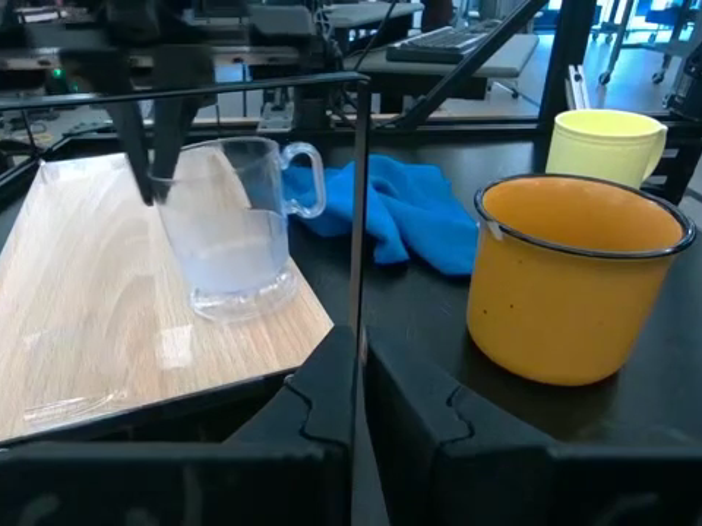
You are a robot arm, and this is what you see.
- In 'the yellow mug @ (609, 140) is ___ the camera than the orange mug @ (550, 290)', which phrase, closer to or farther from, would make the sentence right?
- Farther from
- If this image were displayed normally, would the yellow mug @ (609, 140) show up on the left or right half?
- Right
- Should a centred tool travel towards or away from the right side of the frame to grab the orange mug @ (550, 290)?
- Towards
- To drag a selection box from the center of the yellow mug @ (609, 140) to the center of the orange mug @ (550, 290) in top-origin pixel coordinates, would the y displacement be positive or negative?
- Positive
